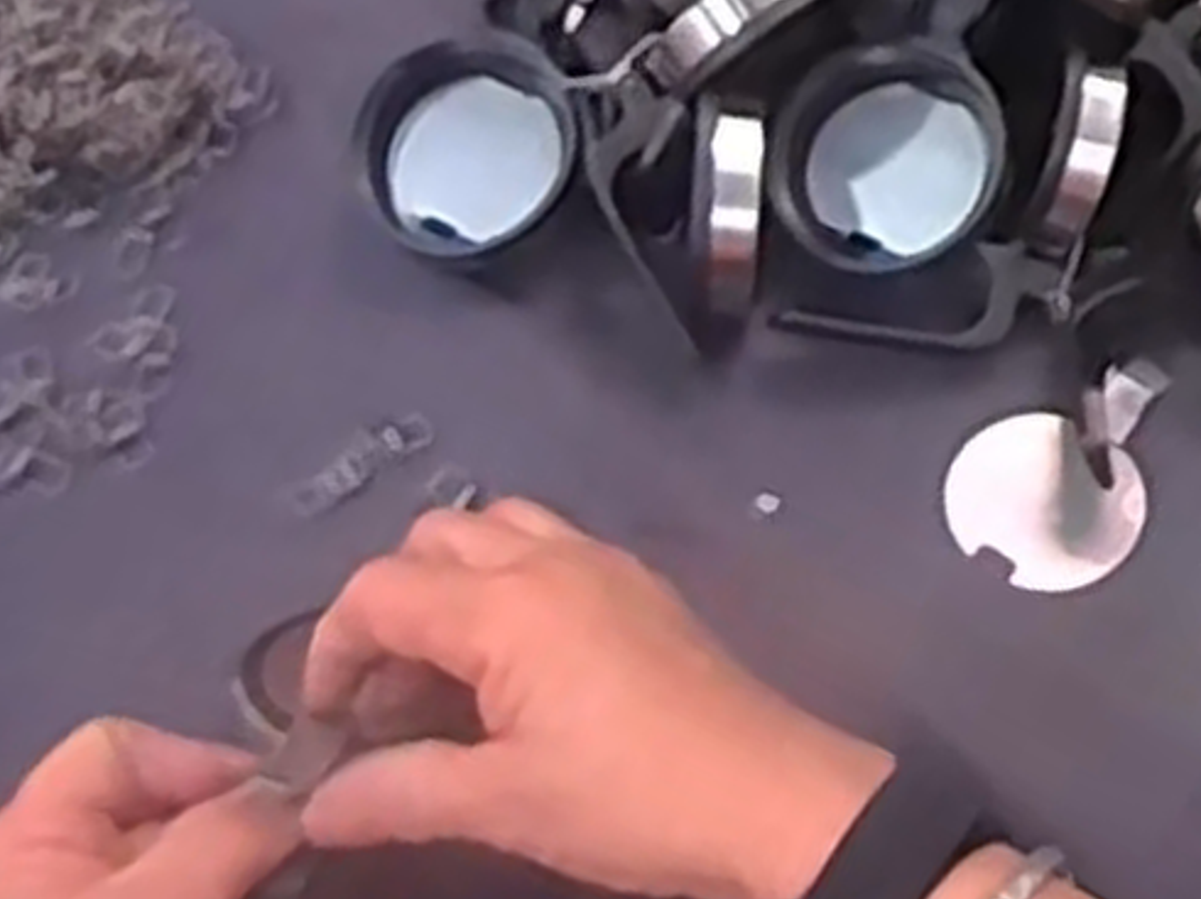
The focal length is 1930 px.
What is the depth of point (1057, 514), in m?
0.551
